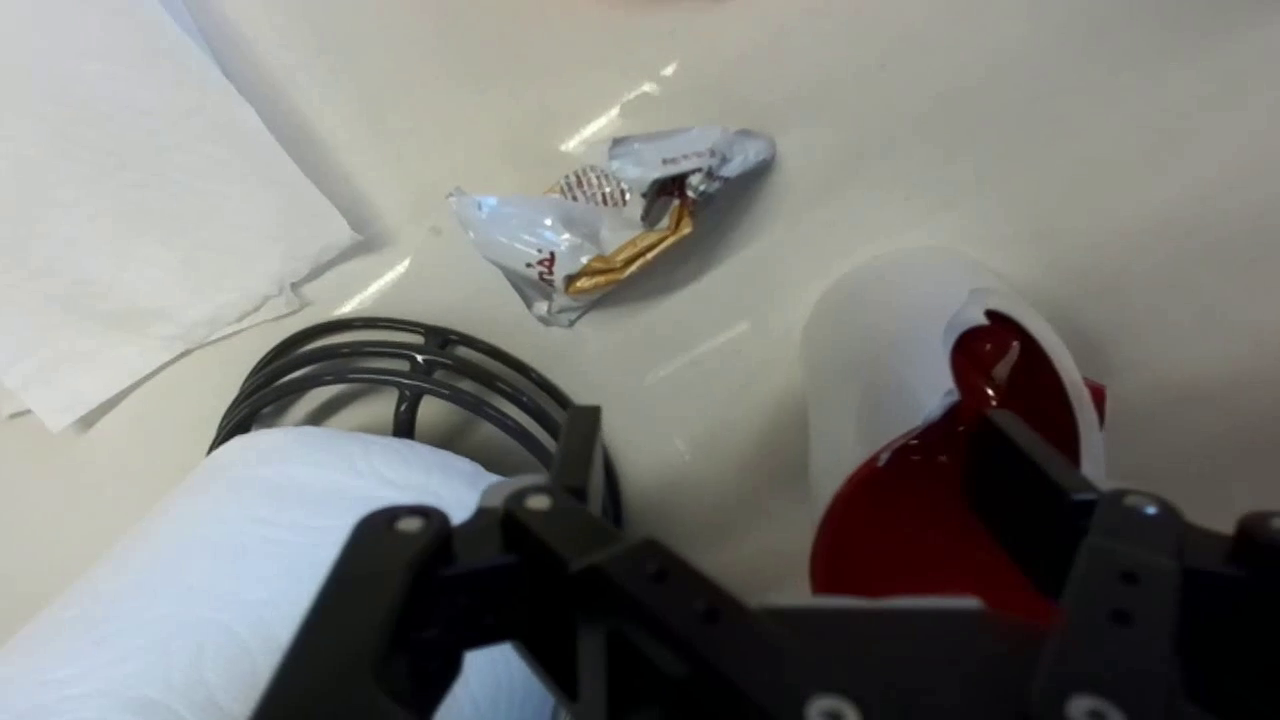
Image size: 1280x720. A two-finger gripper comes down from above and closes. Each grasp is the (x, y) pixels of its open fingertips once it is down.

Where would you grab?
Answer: [[593, 89], [665, 284]]

